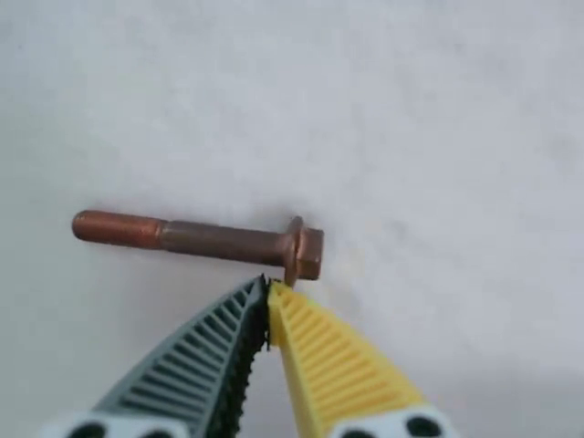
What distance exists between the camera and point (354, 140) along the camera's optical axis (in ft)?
0.395

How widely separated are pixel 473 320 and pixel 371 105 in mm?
86

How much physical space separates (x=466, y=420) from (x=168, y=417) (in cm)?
13.6

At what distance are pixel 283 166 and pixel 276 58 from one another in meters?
0.029

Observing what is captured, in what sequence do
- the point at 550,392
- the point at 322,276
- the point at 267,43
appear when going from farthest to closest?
the point at 550,392, the point at 322,276, the point at 267,43

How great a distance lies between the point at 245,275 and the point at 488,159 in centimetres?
8.4

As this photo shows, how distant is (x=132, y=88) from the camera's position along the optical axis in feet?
0.364

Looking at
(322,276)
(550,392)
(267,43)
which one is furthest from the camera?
(550,392)

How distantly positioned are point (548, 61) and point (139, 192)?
0.123 meters

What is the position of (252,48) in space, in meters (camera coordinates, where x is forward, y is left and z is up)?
(0.110, 0.011, 0.045)

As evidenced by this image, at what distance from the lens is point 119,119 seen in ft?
0.372

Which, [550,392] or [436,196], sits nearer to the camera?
[436,196]

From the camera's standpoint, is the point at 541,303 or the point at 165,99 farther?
the point at 541,303

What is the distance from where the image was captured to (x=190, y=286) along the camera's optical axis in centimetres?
13.2

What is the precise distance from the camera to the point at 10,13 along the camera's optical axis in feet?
0.337

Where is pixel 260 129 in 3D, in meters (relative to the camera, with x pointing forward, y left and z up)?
(0.117, 0.009, 0.026)

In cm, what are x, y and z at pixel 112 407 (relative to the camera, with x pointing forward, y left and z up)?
(7.9, 3.5, -3.6)

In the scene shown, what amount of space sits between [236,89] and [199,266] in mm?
55

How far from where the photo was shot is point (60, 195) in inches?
4.69

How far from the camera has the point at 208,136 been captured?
0.382 ft

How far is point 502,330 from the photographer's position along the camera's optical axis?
0.151m

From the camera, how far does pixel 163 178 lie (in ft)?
0.392

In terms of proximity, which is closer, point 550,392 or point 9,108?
point 9,108
